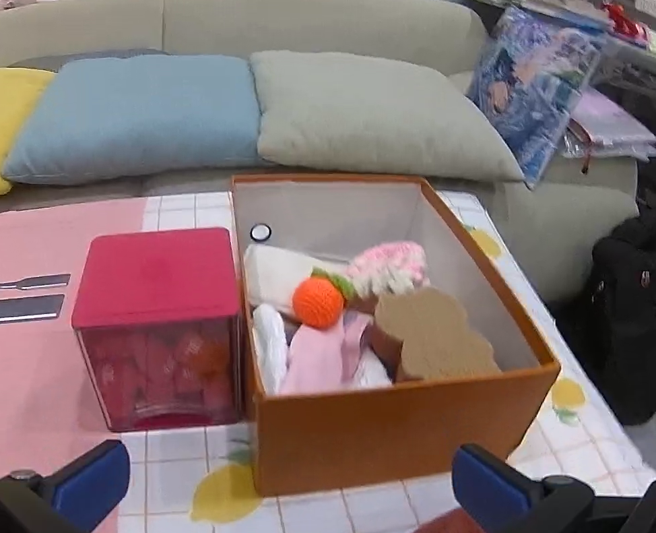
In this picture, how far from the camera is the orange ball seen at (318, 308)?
about 39.7 cm

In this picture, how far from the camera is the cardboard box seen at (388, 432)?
about 32.0 cm

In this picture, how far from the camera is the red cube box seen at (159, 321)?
about 31.9 cm

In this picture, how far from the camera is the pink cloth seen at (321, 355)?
about 37.5 cm

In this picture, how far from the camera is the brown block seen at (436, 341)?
about 36.7 cm

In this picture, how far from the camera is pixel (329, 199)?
about 54.0 cm

